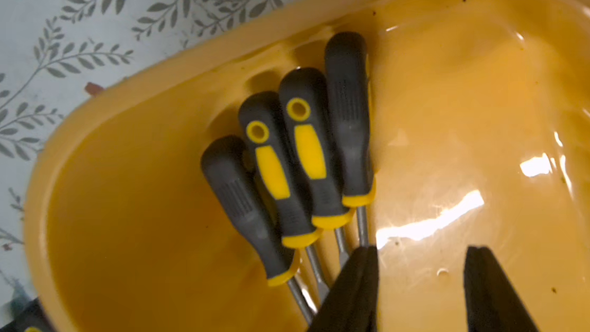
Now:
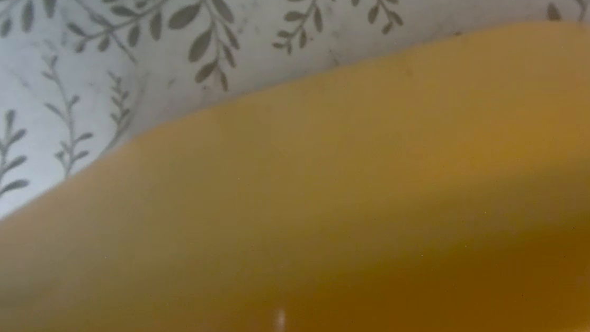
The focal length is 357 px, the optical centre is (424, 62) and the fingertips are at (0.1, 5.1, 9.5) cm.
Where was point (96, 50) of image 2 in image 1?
[209, 33]
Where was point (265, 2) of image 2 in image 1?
out of view
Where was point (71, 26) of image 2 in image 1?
[196, 21]
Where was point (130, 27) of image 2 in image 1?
[228, 18]
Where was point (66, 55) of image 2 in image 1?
[192, 38]
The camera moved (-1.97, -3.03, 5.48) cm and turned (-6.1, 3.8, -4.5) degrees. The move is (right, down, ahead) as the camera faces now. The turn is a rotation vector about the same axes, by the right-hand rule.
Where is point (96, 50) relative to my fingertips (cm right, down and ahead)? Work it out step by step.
In image 1: (209, 33)
Lens distortion: small
Corrected for the turn = (209, 33) rotated by (6.1, -3.8, 4.5) degrees = (176, -27)
Shift in x = 176 - 96 = 80 px
Pixels from centre = 176 - 424 = -248 px
Depth = (focal length · move right - pixels from centre · move ahead) / shift = (357 · (-1.97) - (-248) · 5.48) / 80 = (-703.29 - (-1359.04)) / 80 = 655.75 / 80 = 8.2 cm
Right of the camera = (x - centre x) · depth / focal length = (96 - 424) · 8.2 / 357 = -7.5 cm
Down from the camera = (y - centre y) · depth / focal length = (50 - 62) · 8.2 / 357 = -0.3 cm
From the fingertips = (right, down, depth) - fingertips = (-7.5, -0.3, 8.2) - (0.1, 5.1, 9.5) = (-7.6, -5.4, -1.3) cm
Between the fingers? no
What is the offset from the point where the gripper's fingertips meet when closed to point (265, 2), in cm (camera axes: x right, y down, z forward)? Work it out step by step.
In image 1: out of view, so can't triangulate
Depth by eye ≈ 7.8 cm
Right of the camera = (x - centre x) · depth / focal length = (265 - 424) · 7.8 / 357 = -3.5 cm
Down from the camera = (y - centre y) · depth / focal length = (2 - 62) · 7.8 / 357 = -1.3 cm
From the fingertips = (right, down, depth) - fingertips = (-3.5, -1.3, 7.8) - (0.1, 5.1, 9.5) = (-3.6, -6.4, -1.7) cm
Between the fingers? no
